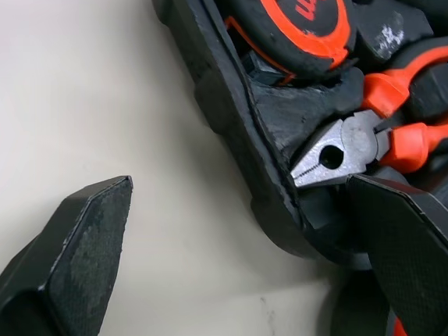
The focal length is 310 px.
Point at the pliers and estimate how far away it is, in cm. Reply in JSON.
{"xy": [350, 143], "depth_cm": 10.9}
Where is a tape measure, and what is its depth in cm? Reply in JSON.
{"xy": [300, 27], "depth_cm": 9.9}
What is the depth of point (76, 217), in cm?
6.5
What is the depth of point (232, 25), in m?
0.10
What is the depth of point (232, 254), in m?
0.11
